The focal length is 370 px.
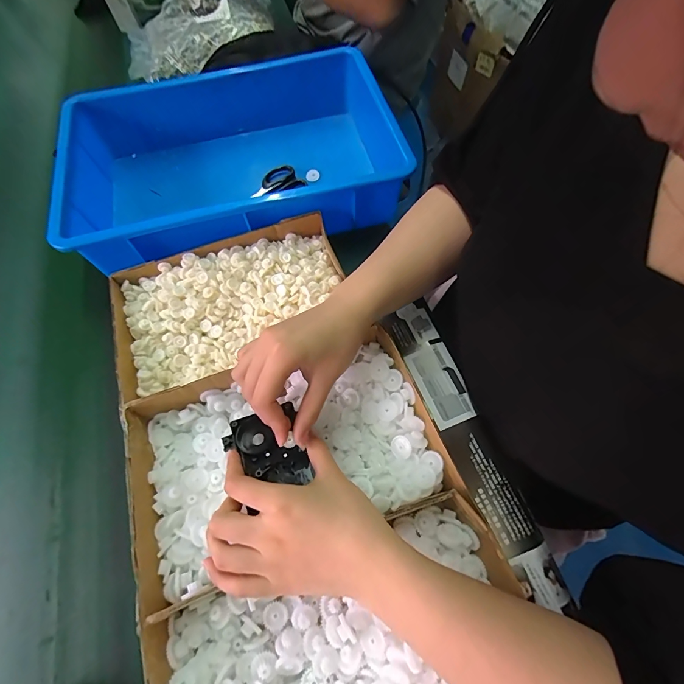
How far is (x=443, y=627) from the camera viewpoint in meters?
0.23

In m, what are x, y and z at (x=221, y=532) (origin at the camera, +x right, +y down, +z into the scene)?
(-0.090, 0.142, 0.272)

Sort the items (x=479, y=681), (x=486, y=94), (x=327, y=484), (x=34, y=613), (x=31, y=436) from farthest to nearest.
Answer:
(x=486, y=94) → (x=31, y=436) → (x=34, y=613) → (x=327, y=484) → (x=479, y=681)

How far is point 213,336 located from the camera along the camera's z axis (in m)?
0.41

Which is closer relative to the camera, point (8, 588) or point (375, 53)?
point (8, 588)

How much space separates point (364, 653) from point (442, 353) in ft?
0.90

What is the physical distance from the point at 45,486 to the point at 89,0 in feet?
3.17

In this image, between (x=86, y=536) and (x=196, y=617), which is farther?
(x=86, y=536)

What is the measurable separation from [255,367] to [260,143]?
1.436 feet

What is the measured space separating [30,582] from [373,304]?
1.315 feet

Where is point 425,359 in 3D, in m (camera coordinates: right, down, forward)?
(0.092, 0.019, 0.405)

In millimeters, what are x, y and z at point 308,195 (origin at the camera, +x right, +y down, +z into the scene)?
(-38, -166, 416)

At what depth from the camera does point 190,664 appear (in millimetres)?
274

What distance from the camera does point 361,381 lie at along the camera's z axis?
378mm

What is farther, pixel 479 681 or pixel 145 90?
pixel 145 90

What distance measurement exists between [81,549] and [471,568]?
35.1cm

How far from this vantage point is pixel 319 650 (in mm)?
281

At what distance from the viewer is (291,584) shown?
0.26m

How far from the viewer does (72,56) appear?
2.398ft

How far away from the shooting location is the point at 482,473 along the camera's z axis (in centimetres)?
35.0

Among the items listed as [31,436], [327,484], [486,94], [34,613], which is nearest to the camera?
[327,484]

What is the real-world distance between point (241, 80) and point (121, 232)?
297 mm

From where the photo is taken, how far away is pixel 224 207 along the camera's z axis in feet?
1.31
